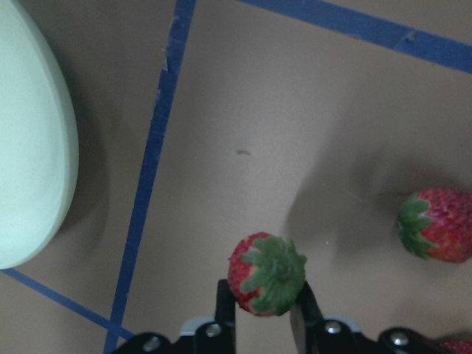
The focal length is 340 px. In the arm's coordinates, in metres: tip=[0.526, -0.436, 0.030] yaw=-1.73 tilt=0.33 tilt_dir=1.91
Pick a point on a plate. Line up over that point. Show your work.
Plate: pixel (38, 128)
Spot straight below the gripper: (276, 267)
Gap right in the picture ≈ -0.140 m
Gap up in the picture ≈ 0.077 m
Picture right, in the arm's axes = (cos(yaw), sin(yaw)) = (cos(-1.73), sin(-1.73)) = (-0.159, -0.987)
Picture up, in the arm's axes = (-sin(yaw), cos(yaw)) = (0.987, -0.159)
Move = gap right · picture right + gap up · picture up = -0.140 · (-0.159, -0.987) + 0.077 · (0.987, -0.159) = (0.098, 0.126) m
Target = tip + move = (0.526, -0.436) + (0.098, 0.126) = (0.624, -0.310) m
Length of the move = √(0.098² + 0.126²) = 0.160 m
Already lined up (within 0.02 m)? 0.160 ≥ 0.02, so no
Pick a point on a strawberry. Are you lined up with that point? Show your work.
Strawberry: pixel (266, 273)
Spot straight below the gripper: (276, 267)
Gap right in the picture ≈ 0.007 m, after correcting for the viewing angle (in raw pixels, the point is left of the landing spot)
Gap up in the picture ≈ 0.027 m
Picture right, in the arm's axes = (cos(yaw), sin(yaw)) = (cos(-1.73), sin(-1.73)) = (-0.159, -0.987)
Picture up, in the arm's axes = (-sin(yaw), cos(yaw)) = (0.987, -0.159)
Move = gap right · picture right + gap up · picture up = 0.007 · (-0.159, -0.987) + 0.027 · (0.987, -0.159) = (0.026, -0.011) m
Target = tip + move = (0.526, -0.436) + (0.026, -0.011) = (0.552, -0.447) m
Length of the move = √(0.026² + (-0.011)²) = 0.028 m
Lined up (within 0.02 m)? 0.028 ≥ 0.02, so no
